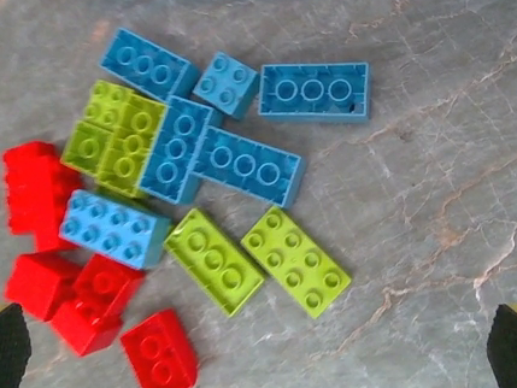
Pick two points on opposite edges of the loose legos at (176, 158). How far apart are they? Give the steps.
True span: about 6.5 cm
Opposite edges: (163, 199), (195, 103)
Span in pixels = sqrt((195 - 163)^2 + (199 - 103)^2) = 101 px
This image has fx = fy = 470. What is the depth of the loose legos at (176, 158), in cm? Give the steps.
Depth = focal length * true span / span in pixels = 470 * 6.5 / 101 = 30.2 cm
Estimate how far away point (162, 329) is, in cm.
28.8
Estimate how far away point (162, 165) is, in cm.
30.2
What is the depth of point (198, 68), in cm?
32.9
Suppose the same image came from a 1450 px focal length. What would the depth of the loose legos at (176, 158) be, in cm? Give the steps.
Depth = focal length * true span / span in pixels = 1450 * 6.5 / 101 = 93.3 cm
